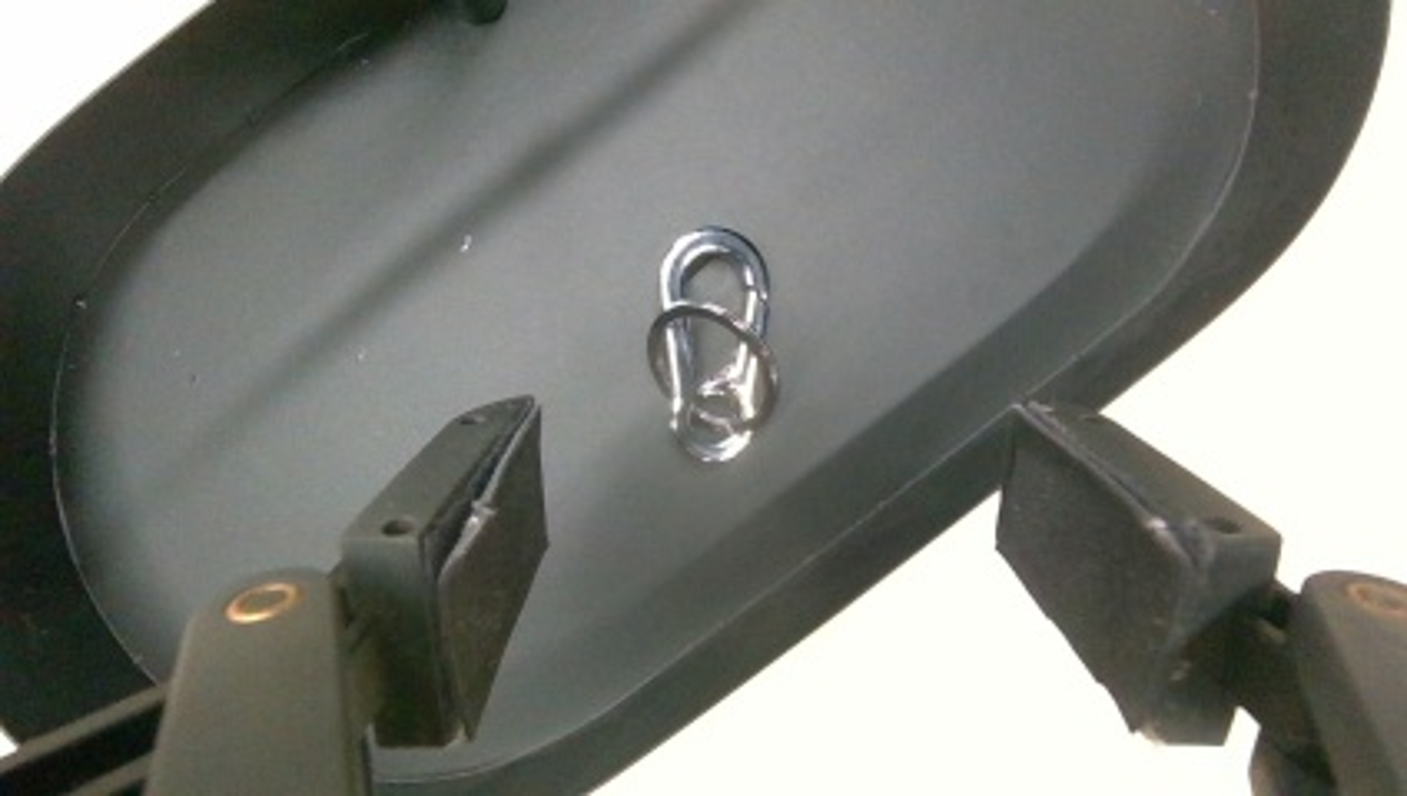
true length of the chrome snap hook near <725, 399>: 5.0 centimetres.
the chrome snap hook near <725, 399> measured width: 2.6 centimetres.
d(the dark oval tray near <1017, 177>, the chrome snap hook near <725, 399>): 8.2 centimetres.
